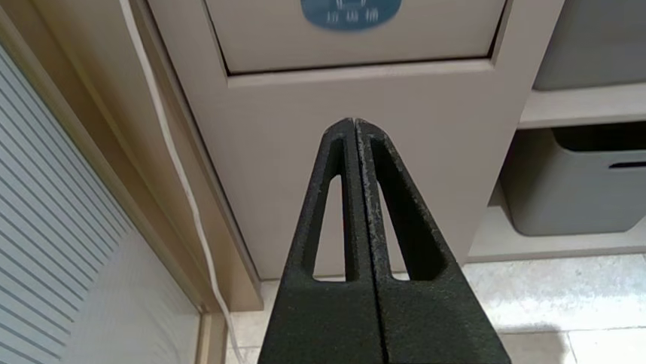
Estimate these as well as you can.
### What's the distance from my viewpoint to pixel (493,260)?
Approximately 102.2cm

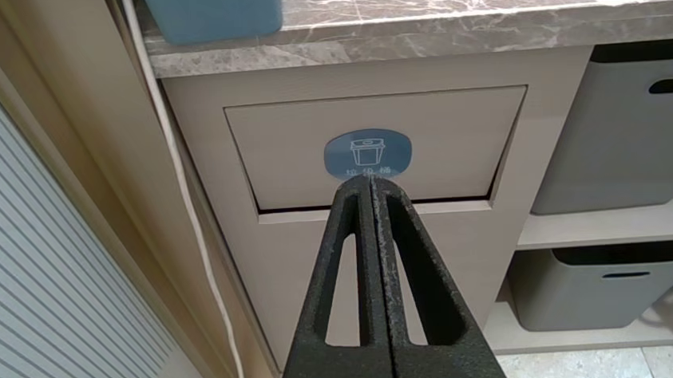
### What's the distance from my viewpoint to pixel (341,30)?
Approximately 41.9cm

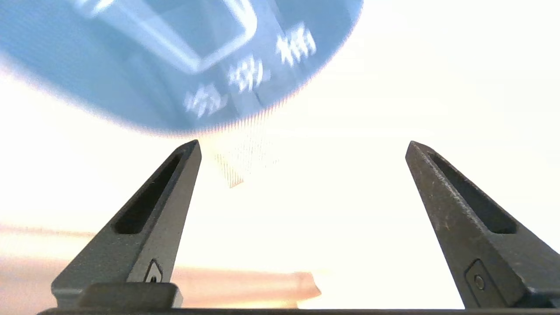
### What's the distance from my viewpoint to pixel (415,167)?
Approximately 11.8cm

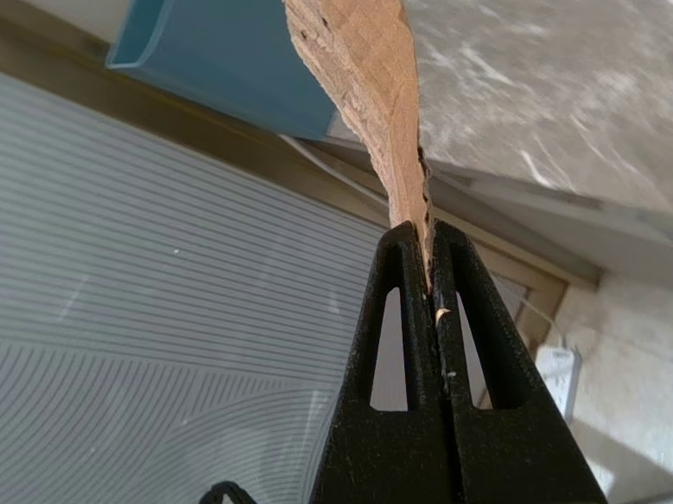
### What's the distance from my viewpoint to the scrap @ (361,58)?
Approximately 12.7cm

